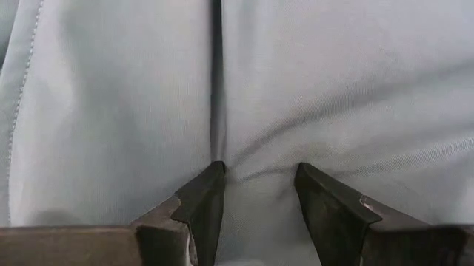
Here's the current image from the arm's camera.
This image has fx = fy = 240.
Operator: Distance, please: fingertips to the garment at pixel <339, 93>. Use a full sentence.
Robot: The Euclidean distance from the gripper fingertips to the garment at pixel <339, 93> is 5.0 cm.
